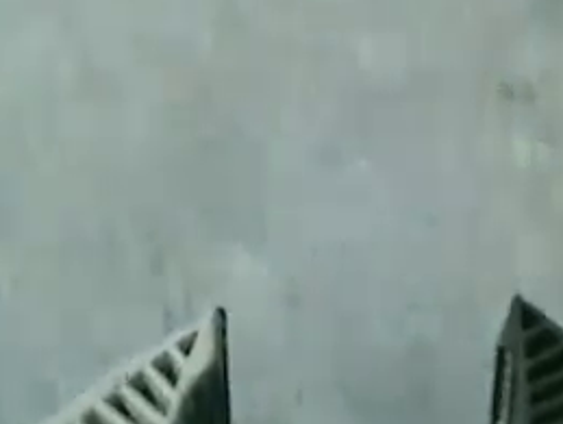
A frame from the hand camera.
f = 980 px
[request] Estimate the true distance between the surface at x=390, y=1 and the surface at x=457, y=31. (Unit: millimetres)
[reply] 17 mm
[request] camera distance: the surface at x=457, y=31 less than the surface at x=235, y=331?
A: No B: Yes
[reply] A
[request] depth of the surface at x=140, y=294
A: 189 mm B: 378 mm
[reply] A
[request] I want to know how far the surface at x=335, y=88 is from the camera.
A: 207 mm B: 399 mm
[reply] A
[request] For this image, determine the depth of the surface at x=390, y=1.
A: 569 mm B: 134 mm C: 217 mm D: 351 mm
[reply] C
[request] Distance of the surface at x=77, y=201 from the lens?
A: 487 mm B: 312 mm C: 199 mm D: 128 mm
[reply] C
[request] Looking at this photo, what's the depth of the surface at x=229, y=109?
A: 24 mm B: 101 mm C: 206 mm D: 49 mm
[reply] C
